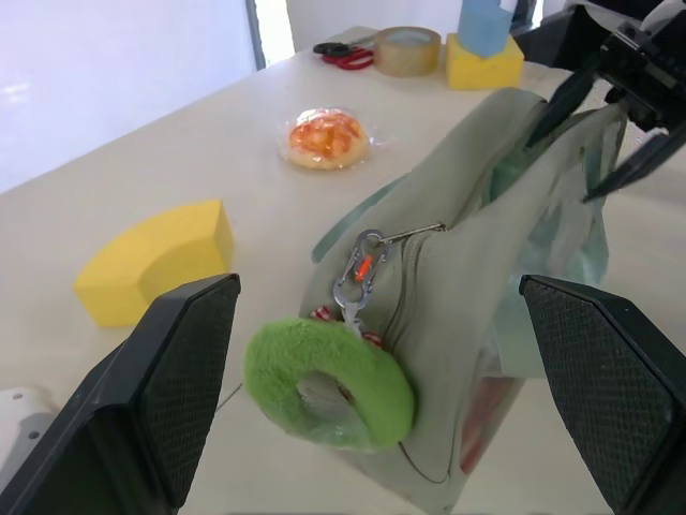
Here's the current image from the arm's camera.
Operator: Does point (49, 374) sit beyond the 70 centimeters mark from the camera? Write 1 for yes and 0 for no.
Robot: 0
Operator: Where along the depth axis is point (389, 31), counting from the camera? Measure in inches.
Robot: 28.3 inches
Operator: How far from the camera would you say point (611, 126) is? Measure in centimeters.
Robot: 21.2 centimeters
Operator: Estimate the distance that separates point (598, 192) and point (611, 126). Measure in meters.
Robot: 0.034 meters
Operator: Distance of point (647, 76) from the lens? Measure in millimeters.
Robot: 205 millimeters
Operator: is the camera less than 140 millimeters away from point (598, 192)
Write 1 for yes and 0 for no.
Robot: 0
